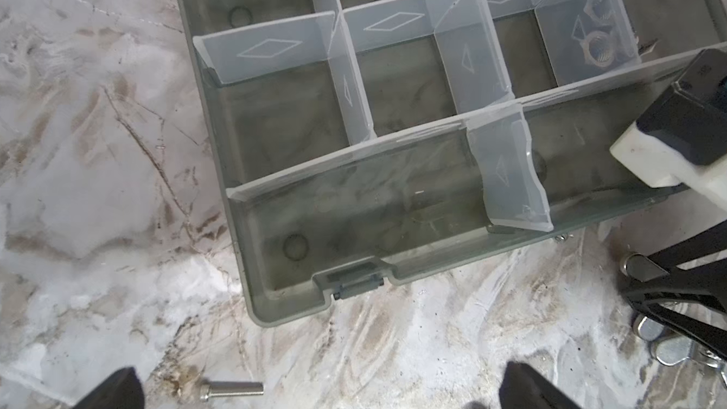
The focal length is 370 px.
> To make the centring error on the small screw located at (229, 388) worse, should the camera be rotated left or right?
right
> When adding a border on one side to centre the small screw located at (229, 388), which side gets the border, right or left?
left
